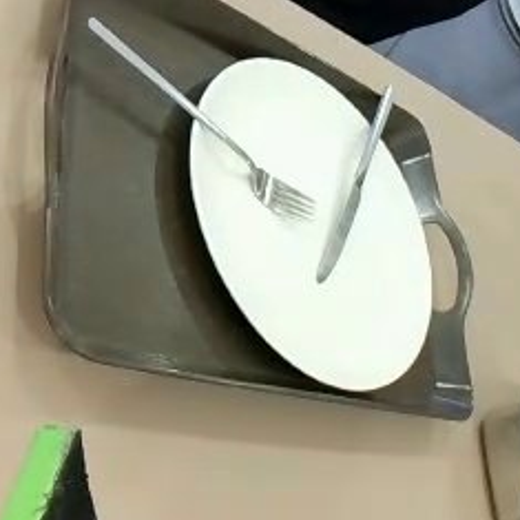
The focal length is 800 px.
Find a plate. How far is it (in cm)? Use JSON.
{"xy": [352, 330], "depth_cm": 56.6}
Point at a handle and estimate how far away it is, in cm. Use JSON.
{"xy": [111, 40], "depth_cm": 48.0}
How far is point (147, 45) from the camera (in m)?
0.537
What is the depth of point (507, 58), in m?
3.704
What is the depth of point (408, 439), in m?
0.598
